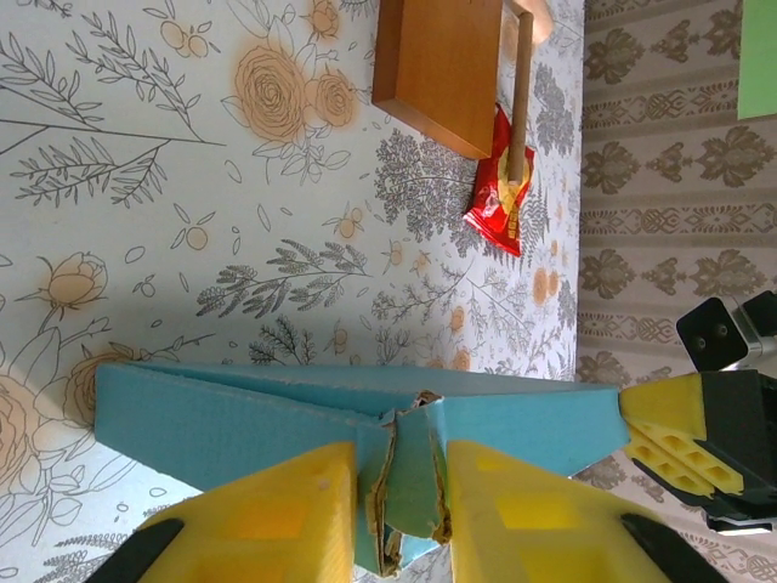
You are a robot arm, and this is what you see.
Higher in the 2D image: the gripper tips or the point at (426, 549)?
the gripper tips
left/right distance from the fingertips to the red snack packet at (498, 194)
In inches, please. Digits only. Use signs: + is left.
-3.2
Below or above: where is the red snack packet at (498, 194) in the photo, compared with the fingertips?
above
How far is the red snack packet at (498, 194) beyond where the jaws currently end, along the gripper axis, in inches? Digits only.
11.9
